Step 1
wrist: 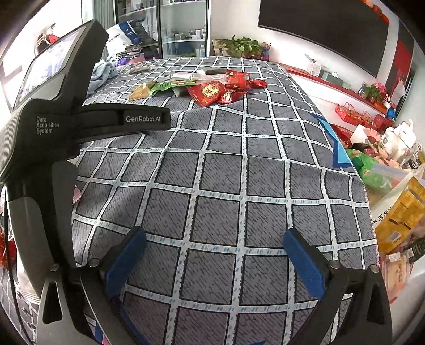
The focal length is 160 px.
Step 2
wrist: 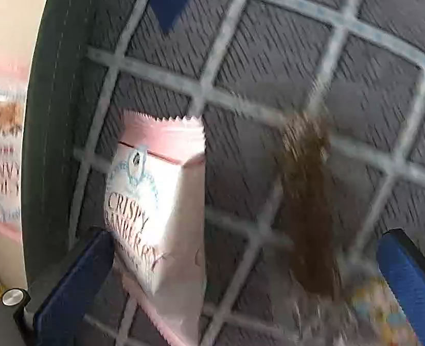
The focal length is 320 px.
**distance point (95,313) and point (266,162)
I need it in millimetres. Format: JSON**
{"estimate_mm": 122}

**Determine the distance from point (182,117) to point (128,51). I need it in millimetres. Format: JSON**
{"estimate_mm": 38}

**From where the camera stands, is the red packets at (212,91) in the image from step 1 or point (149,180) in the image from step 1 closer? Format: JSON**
{"estimate": "point (149,180) in the image from step 1"}

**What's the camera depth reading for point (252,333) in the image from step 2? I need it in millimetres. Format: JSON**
{"estimate_mm": 142}

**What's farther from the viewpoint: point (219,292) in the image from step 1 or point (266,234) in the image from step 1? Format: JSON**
{"estimate": "point (266,234) in the image from step 1"}

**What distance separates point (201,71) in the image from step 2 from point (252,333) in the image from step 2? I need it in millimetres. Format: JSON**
{"estimate_mm": 123}

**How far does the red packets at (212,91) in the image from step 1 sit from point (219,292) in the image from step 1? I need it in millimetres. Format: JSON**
{"estimate_mm": 232}

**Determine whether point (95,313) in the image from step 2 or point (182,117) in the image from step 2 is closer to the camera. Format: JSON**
{"estimate": "point (182,117) in the image from step 2"}

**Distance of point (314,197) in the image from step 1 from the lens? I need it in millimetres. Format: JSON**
{"estimate_mm": 121}

